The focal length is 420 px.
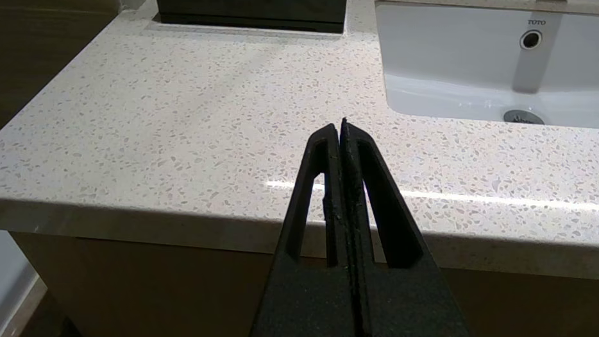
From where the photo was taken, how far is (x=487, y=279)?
0.308m

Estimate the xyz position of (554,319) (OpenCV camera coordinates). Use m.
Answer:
(0.212, 0.126, 0.343)

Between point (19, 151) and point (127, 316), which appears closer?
point (19, 151)

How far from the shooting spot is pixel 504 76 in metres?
0.605

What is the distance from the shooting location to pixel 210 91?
377 mm

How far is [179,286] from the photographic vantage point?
363 mm

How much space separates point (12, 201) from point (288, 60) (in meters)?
0.265

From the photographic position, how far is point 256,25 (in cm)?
46.6

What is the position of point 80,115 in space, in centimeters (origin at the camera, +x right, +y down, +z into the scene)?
(-18.5, -4.5, 35.2)

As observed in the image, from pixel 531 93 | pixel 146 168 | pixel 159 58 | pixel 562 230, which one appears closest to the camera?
pixel 562 230

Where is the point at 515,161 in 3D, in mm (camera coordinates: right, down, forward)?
(162, -5, 309)

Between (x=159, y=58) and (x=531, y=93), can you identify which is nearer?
(x=159, y=58)

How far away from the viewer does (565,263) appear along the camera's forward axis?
0.271m

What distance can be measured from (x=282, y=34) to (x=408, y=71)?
0.229m

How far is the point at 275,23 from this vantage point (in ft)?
1.518

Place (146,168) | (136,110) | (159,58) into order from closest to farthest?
(146,168)
(136,110)
(159,58)

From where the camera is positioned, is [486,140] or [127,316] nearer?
[486,140]

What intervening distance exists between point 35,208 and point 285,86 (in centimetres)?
22.0

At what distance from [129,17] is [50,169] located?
0.260 metres

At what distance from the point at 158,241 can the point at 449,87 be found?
477 mm

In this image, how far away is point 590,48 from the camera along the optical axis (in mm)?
569

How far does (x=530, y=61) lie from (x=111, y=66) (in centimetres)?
55.4

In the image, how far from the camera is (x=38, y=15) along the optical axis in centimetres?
51.5
